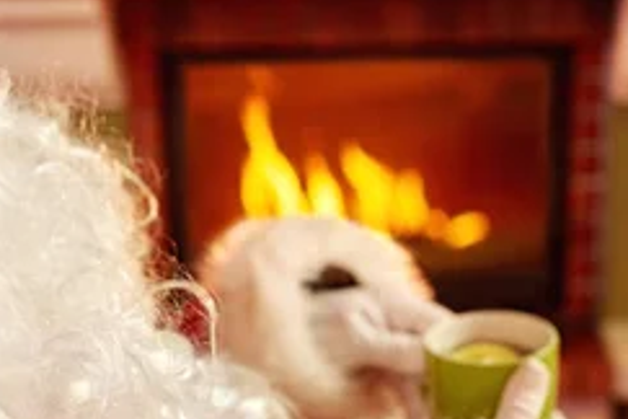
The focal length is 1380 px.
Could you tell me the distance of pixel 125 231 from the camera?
3.82 ft

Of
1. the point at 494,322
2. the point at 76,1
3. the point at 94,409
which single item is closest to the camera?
the point at 94,409

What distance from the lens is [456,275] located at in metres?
2.67

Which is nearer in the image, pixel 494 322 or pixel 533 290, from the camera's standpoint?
pixel 494 322

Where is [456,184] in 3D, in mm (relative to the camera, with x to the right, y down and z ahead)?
(272, -47, 2658)

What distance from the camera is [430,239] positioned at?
2678 mm

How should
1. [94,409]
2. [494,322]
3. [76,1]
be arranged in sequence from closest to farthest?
[94,409], [494,322], [76,1]

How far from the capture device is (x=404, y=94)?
2.60m

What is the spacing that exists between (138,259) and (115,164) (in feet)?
0.33

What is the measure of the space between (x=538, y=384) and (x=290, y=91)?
1.57 meters

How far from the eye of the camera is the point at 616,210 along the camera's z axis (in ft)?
8.35

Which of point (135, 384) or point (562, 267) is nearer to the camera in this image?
point (135, 384)

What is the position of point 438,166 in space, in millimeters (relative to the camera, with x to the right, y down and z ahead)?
(237, -82, 2650)

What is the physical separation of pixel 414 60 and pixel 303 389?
139cm

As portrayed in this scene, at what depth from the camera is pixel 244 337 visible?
1272 millimetres

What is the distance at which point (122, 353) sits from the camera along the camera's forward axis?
0.99m

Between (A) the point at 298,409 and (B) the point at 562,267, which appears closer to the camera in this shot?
(A) the point at 298,409

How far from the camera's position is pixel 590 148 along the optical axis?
255 centimetres

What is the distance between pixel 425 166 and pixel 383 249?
1.36 metres

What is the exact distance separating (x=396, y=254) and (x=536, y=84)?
1341 mm

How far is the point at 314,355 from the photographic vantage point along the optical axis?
125cm

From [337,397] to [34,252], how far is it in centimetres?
36

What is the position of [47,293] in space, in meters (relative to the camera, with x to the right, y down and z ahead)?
(-0.19, 0.06, 1.00)
